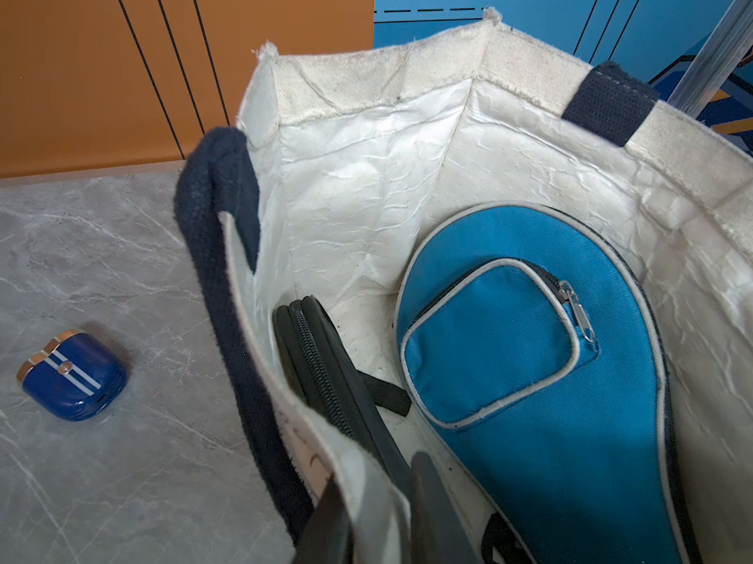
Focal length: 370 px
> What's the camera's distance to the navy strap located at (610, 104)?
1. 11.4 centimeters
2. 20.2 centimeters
2. 20.2 centimeters
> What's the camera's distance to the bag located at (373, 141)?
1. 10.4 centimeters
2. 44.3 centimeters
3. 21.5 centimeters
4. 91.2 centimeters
3. 21.5 centimeters
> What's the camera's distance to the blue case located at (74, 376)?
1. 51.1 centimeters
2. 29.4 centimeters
2. 29.4 centimeters
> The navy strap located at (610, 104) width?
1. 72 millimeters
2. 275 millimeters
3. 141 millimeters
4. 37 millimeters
4. 37 millimeters
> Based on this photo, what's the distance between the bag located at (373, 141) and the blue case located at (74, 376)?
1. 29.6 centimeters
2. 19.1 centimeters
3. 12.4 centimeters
1. 29.6 centimeters
